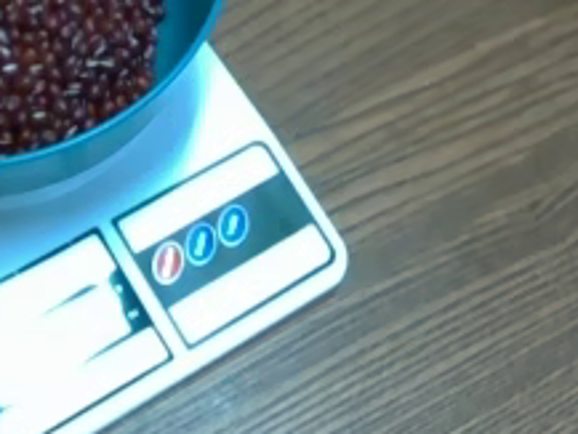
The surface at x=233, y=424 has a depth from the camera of 31.9 centimeters.
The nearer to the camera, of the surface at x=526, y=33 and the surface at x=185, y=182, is the surface at x=185, y=182.
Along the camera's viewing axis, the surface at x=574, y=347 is 35.4 centimeters out.
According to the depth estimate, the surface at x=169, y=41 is 31.5 centimeters from the camera.
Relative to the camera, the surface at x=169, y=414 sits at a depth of 31.6 centimeters.
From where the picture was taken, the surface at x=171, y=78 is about 25.1 centimeters away.
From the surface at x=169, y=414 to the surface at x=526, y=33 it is 23.5 centimeters.
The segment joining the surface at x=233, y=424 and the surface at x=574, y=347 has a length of 13.7 centimeters.
